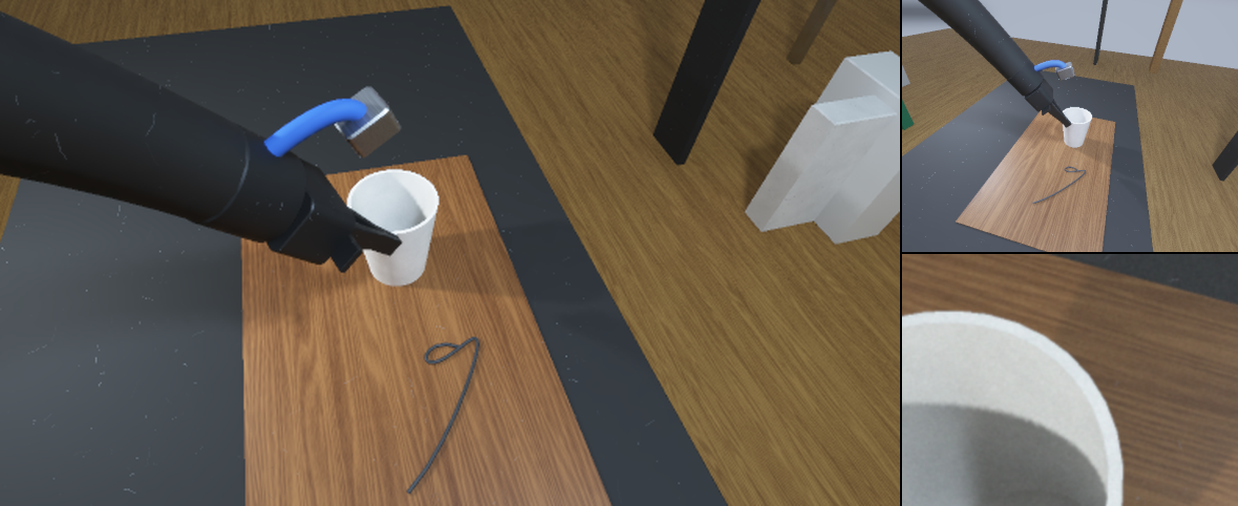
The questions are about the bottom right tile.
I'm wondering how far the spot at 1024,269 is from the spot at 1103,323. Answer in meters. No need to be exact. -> 0.04m
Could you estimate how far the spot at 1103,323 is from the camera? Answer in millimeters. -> 274mm
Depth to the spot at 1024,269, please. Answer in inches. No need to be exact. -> 12in
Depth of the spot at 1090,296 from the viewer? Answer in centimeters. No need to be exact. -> 28cm
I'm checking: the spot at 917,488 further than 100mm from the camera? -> yes
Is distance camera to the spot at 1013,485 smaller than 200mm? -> no
